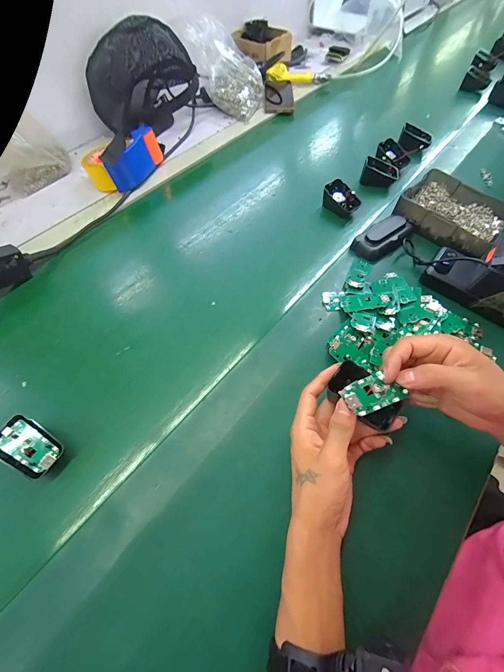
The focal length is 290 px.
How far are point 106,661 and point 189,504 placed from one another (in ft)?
0.451

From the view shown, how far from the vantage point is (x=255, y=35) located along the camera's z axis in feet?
2.814

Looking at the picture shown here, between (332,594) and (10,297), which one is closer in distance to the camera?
(332,594)

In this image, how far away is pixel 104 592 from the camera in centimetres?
26.1

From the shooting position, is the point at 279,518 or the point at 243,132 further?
the point at 243,132

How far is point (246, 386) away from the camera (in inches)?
14.08

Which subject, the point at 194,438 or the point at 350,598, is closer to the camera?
the point at 350,598

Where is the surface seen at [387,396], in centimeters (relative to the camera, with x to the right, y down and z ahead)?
(12.7, 5.6, 26.7)

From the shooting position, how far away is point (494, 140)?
666 millimetres

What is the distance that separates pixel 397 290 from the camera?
41.7 cm

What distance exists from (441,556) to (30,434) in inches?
17.28

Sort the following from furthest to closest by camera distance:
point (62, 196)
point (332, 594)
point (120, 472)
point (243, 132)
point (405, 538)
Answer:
point (243, 132) > point (62, 196) > point (120, 472) > point (405, 538) > point (332, 594)

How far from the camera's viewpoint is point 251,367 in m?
0.371

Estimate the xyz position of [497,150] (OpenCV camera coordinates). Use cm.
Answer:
(57.6, -43.3, 66.9)

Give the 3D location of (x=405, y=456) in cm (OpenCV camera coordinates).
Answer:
(17.3, 13.6, 32.2)

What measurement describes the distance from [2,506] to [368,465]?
0.408 meters

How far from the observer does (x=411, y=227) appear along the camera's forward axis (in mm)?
479

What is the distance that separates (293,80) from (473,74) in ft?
1.561

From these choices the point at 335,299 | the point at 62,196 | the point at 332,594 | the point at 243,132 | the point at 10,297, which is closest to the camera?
the point at 332,594

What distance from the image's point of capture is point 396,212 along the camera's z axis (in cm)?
49.8

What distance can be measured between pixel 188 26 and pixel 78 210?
480mm

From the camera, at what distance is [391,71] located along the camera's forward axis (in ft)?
2.979

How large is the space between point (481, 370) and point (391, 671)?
227 mm
